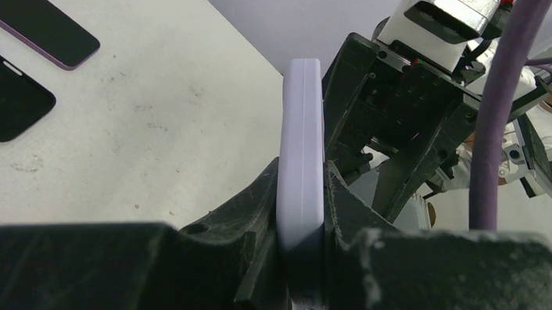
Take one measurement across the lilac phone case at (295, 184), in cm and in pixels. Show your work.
True size ≈ 1.2 cm
Edges: (277, 184), (323, 184)
Apparent size = 323 − 277 = 46 px
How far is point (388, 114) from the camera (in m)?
0.259
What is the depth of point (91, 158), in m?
0.382
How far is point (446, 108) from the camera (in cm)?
24.0
